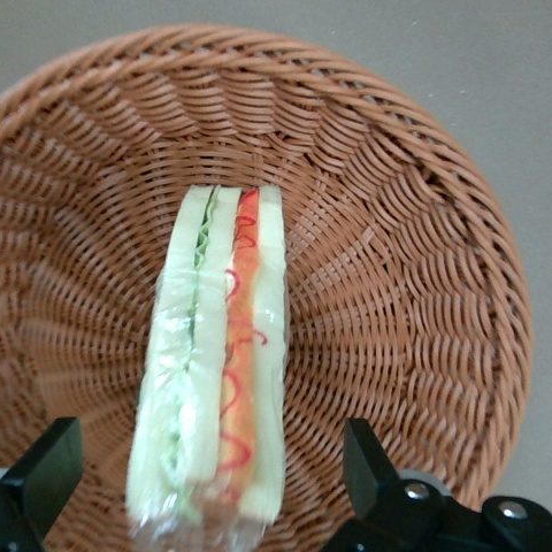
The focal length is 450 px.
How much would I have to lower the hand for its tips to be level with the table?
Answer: 9.8 cm
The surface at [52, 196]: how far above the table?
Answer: 2.1 cm
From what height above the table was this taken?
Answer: 24.9 cm
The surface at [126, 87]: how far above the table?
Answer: 4.6 cm
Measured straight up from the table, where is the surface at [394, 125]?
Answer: 5.4 cm
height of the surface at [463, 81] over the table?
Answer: 0.0 cm
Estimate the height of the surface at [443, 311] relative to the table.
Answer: 2.8 cm
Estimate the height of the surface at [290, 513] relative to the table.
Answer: 2.0 cm
